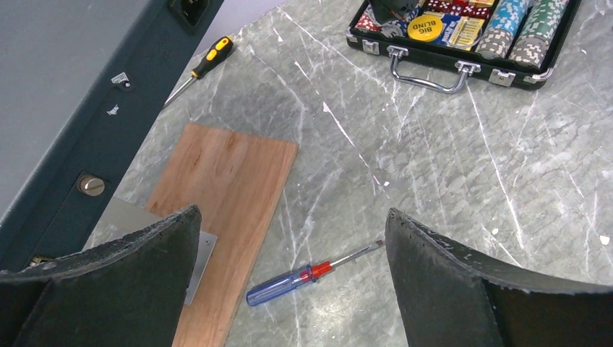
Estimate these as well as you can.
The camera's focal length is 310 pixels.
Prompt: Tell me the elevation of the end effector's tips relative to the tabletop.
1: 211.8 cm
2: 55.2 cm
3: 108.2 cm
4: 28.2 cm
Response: 4

